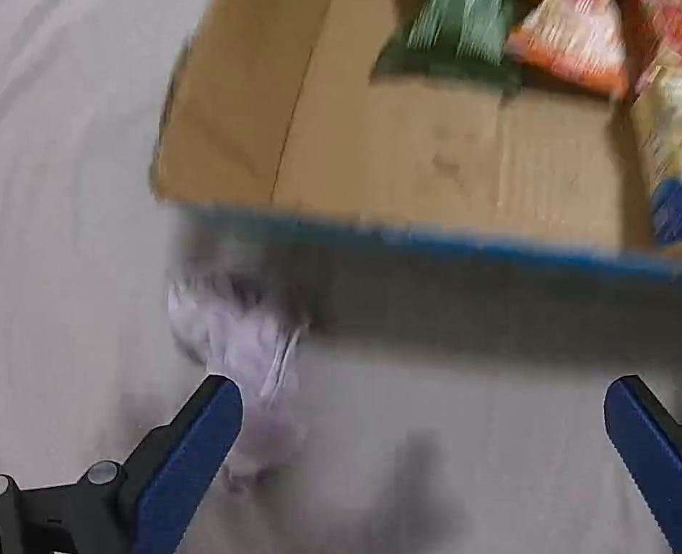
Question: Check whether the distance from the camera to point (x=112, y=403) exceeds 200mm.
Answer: yes

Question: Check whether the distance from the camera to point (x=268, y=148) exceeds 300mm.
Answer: no

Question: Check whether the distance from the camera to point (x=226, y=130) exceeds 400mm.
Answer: no

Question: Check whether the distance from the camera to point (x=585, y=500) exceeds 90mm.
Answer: yes

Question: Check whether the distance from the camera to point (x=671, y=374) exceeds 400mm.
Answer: no

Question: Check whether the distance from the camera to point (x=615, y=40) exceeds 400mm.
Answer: no

